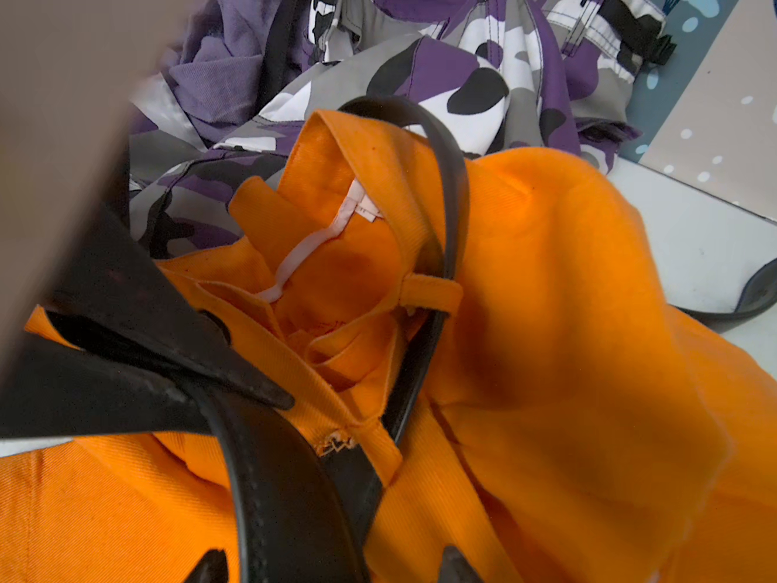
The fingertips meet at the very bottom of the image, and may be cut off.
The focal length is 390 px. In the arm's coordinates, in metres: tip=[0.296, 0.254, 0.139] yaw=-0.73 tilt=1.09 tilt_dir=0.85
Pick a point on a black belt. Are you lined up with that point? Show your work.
Black belt: pixel (288, 511)
Going straight down, the gripper lands at: (333, 566)
Gap right in the image ≈ -0.010 m
Gap up in the image ≈ 0.007 m
Image right, in the arm's axes = (cos(yaw), sin(yaw)) = (cos(-0.73), sin(-0.73)) = (0.745, -0.667)
Image up, in the arm's axes = (-sin(yaw), cos(yaw)) = (0.667, 0.745)
Move = gap right × image right + gap up × image up = -0.010 × (0.745, -0.667) + 0.007 × (0.667, 0.745) = (-0.003, 0.012) m
New position = tip + move = (0.296, 0.254) + (-0.003, 0.012) = (0.293, 0.266) m
Distance to move = √((-0.003)² + 0.012²) = 0.012 m
Lined up (within 0.02 m)? 0.012 < 0.02, so yes
